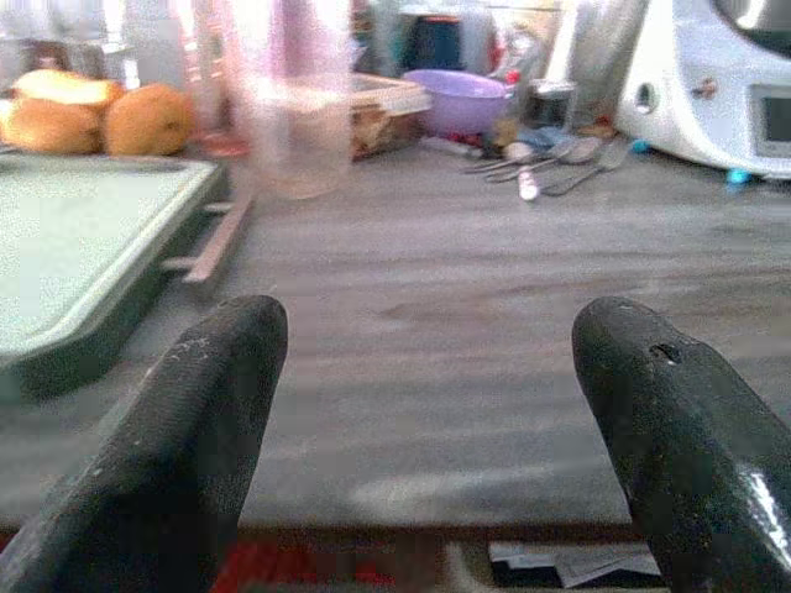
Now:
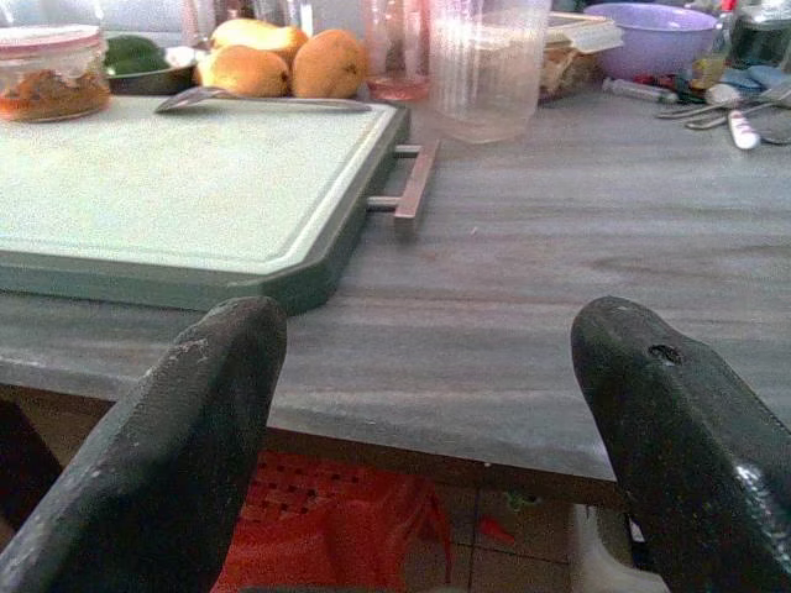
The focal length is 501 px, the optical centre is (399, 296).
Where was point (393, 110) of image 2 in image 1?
[211, 168]
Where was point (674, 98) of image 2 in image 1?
[479, 153]
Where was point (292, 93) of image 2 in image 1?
[103, 150]
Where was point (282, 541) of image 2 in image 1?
out of view
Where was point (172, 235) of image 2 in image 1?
out of view
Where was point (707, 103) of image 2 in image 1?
[505, 158]
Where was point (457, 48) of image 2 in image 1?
[269, 109]
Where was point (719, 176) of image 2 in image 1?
[505, 224]
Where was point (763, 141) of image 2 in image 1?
[542, 193]
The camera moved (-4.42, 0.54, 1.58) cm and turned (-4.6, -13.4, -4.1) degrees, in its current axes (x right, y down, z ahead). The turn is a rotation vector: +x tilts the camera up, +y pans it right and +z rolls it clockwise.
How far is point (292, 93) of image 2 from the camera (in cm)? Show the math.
In image 1: (103, 150)
Lens distortion: small
Corrected for the turn = (103, 150) rotated by (4.6, 13.4, 4.1) degrees = (250, 106)
Parallax in x = 250 − 292 = -42 px
Pixels from centre = 250 − 399 = -149 px
Depth = (focal length × move right − pixels from centre × move ahead) ÷ parallax = (501 × (-4.42) − (-149) × 1.58) ÷ (-42) = (-2214.42 − (-235.42)) ÷ (-42) = -1979 ÷ (-42) = 47.1 cm
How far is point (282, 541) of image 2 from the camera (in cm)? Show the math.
In image 1: out of view, so can't triangulate
Estimated depth ≈ 40.3 cm
